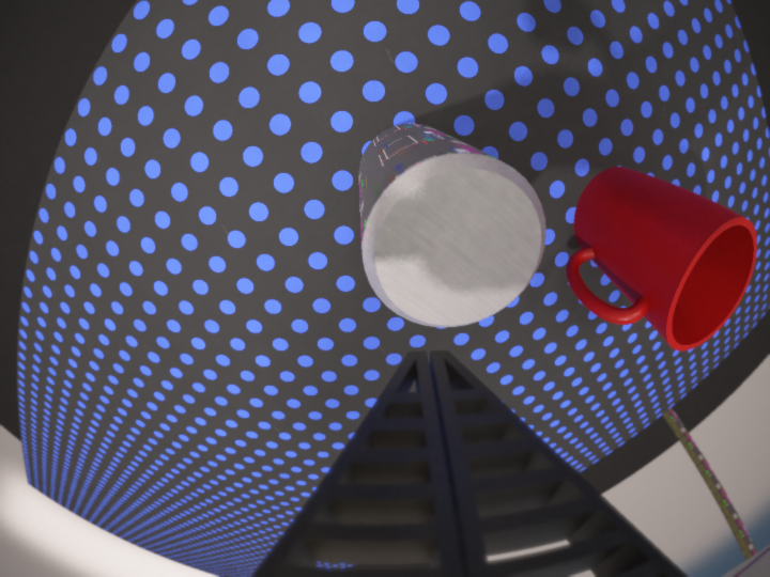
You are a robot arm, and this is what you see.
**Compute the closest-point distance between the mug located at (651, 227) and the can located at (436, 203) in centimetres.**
8

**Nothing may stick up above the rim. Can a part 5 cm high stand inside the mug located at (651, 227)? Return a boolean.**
true

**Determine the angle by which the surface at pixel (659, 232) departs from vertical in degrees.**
2

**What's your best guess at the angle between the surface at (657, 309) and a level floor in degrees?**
89

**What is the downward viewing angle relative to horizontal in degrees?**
58

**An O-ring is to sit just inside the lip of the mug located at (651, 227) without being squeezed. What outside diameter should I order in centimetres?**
8

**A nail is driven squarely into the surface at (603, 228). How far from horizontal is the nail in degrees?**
3

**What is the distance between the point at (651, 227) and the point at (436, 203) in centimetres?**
15

